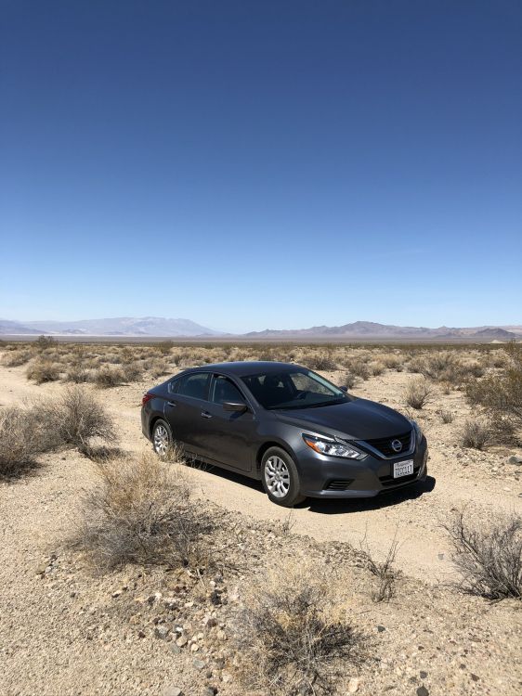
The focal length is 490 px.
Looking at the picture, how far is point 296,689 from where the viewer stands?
106 inches

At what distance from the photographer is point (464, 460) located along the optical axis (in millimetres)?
7465

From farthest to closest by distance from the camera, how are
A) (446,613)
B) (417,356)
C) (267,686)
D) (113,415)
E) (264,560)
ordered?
1. (417,356)
2. (113,415)
3. (264,560)
4. (446,613)
5. (267,686)

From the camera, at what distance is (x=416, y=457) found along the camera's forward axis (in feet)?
18.7

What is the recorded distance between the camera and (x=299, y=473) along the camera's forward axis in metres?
5.36

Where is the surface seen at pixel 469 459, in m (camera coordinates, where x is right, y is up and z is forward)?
(3.22, -1.73, 7.50)

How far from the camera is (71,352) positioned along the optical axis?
3691 centimetres

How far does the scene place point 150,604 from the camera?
11.7 ft

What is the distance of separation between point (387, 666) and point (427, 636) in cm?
42

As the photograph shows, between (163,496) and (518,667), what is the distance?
314cm

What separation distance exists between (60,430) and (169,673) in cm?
613

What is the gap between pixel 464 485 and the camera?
6.44 meters

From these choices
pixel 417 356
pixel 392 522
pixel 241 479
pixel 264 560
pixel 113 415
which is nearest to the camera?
pixel 264 560

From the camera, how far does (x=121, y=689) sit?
9.24ft

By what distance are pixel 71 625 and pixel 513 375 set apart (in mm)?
8337

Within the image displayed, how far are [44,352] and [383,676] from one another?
36863mm

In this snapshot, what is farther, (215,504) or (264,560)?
(215,504)

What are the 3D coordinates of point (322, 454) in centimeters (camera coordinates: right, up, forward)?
(67, -115, 524)

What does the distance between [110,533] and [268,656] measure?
1.90 m

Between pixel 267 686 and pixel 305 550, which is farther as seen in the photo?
pixel 305 550

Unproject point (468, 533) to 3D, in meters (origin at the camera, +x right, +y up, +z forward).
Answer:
(1.84, -1.65, 4.32)

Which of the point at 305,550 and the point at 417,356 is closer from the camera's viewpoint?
the point at 305,550

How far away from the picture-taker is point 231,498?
5.94 metres
